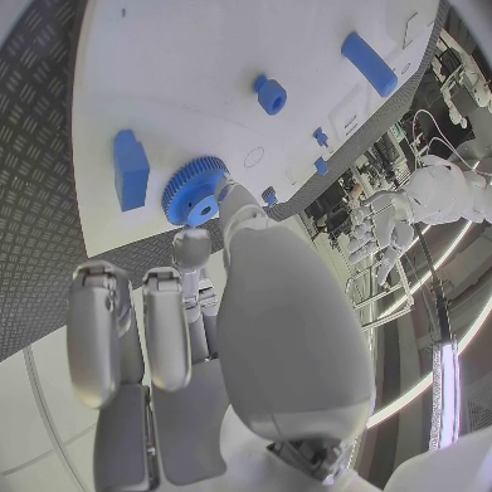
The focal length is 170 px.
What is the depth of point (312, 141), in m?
0.18
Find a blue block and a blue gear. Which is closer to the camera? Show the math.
Blue block: at (131, 167), depth: about 5.3 cm
Blue gear: at (188, 196), depth: about 11.1 cm
Depths: 5.3 < 11.1
Closer: blue block
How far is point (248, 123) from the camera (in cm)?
10.1
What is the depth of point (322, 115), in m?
0.14
